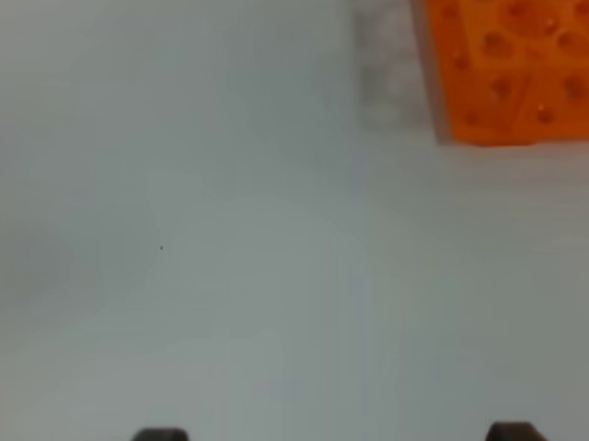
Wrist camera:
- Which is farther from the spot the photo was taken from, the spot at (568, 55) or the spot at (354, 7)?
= spot at (354, 7)
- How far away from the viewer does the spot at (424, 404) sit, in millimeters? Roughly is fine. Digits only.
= 424
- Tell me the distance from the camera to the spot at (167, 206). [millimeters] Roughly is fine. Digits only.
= 474
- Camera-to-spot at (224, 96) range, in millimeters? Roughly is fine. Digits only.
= 517
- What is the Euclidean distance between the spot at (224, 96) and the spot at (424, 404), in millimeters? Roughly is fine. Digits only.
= 195
